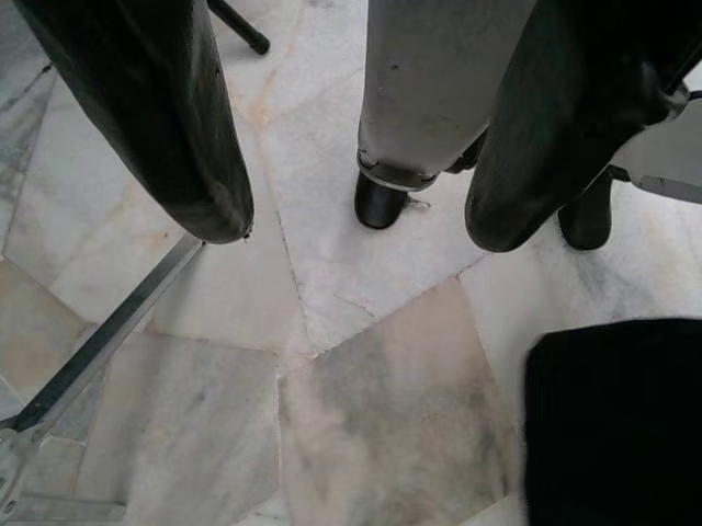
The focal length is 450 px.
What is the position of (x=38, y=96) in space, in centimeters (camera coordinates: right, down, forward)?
(-44.3, -22.7, 61.6)

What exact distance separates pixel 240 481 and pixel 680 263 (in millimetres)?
670

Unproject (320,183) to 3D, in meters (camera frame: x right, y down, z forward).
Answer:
(-0.046, -0.102, 0.602)

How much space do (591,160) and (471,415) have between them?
59.9 cm

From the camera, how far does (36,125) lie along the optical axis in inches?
24.21

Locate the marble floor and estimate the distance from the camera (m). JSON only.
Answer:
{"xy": [362, 396], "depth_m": 0.606}

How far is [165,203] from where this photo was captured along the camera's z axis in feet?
0.257

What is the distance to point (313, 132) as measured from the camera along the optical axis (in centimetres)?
60.1

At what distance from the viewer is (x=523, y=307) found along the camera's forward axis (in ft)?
1.984

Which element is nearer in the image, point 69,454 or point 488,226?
point 488,226

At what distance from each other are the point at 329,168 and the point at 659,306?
1.604 ft

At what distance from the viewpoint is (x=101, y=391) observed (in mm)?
599

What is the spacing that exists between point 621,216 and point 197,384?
2.038ft

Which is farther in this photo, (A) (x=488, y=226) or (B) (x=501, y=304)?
(B) (x=501, y=304)

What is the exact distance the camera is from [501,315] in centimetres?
60.5

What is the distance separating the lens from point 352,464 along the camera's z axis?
603 millimetres

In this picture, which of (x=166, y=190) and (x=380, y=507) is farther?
(x=380, y=507)

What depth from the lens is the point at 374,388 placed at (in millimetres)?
606
